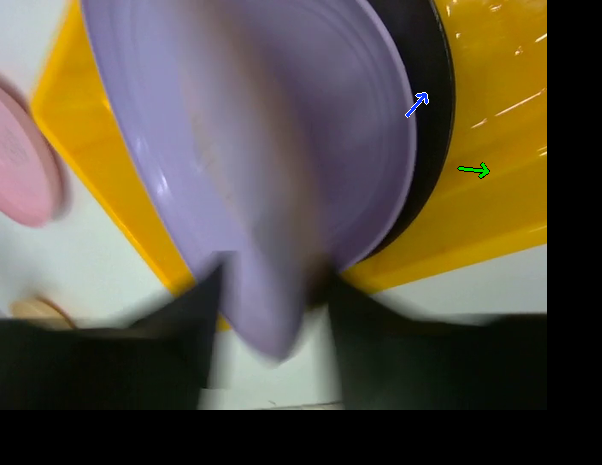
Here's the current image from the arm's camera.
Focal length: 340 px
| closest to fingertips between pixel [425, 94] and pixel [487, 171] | Pixel [425, 94] |
